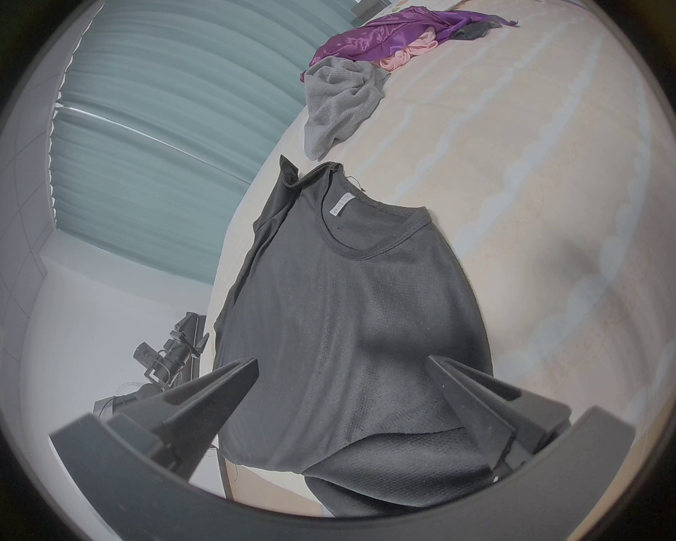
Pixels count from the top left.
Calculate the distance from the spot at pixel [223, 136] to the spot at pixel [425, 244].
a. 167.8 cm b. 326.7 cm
a
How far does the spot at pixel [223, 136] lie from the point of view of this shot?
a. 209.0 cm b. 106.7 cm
b
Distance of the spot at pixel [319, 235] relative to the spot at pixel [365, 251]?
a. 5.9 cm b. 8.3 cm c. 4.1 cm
b
